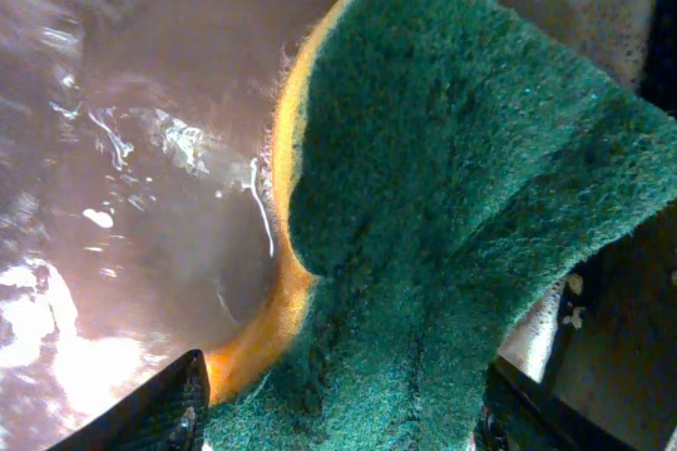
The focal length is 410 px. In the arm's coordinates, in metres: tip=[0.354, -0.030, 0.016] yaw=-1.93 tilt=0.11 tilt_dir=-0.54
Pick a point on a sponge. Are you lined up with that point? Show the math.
Sponge: at (472, 160)
Going straight down, the gripper lands at: (337, 370)
Gap right in the image ≈ 0.028 m
Gap up in the image ≈ 0.049 m
Image right, in the arm's axes = (cos(yaw), sin(yaw)) = (cos(-1.93), sin(-1.93)) = (-0.352, -0.936)
Image up, in the arm's axes = (-sin(yaw), cos(yaw)) = (0.936, -0.352)
Move = gap right × image right + gap up × image up = 0.028 × (-0.352, -0.936) + 0.049 × (0.936, -0.352) = (0.036, -0.043) m
New position = tip + move = (0.354, -0.030) + (0.036, -0.043) = (0.390, -0.073) m
Length of the move = √(0.036² + (-0.043)²) = 0.056 m
Lined up (within 0.02 m)? 0.056 ≥ 0.02, so no
